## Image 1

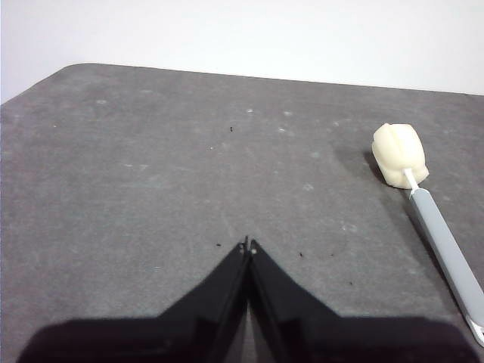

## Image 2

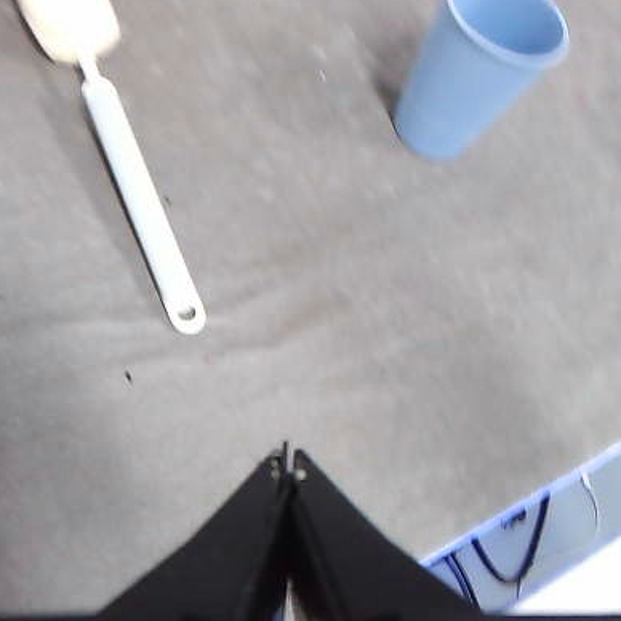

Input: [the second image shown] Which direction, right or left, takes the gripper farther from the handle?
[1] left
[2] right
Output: [2] right
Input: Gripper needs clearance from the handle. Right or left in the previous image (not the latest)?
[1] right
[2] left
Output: [2] left
